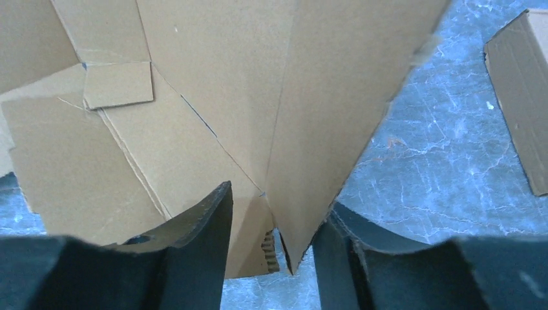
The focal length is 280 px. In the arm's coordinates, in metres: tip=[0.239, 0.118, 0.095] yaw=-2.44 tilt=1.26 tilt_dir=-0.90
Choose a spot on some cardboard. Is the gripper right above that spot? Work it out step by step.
Cardboard: pixel (516, 48)
Where the gripper would land: (263, 207)
Offset right in the image ~ 0.257 m
Offset up in the image ~ 0.165 m
Image right, in the arm's axes = (cos(yaw), sin(yaw)) = (cos(-2.44), sin(-2.44)) = (-0.764, -0.645)
Image up, in the arm's axes = (-sin(yaw), cos(yaw)) = (0.645, -0.764)
Move = offset right * image right + offset up * image up = 0.257 * (-0.764, -0.645) + 0.165 * (0.645, -0.764) = (-0.090, -0.292) m
Target = tip + move = (0.239, 0.118) + (-0.090, -0.292) = (0.149, -0.174) m
Length of the move = sqrt((-0.090)**2 + (-0.292)**2) = 0.306 m
Lined up (within 0.02 m)? 0.306 >= 0.02, so no
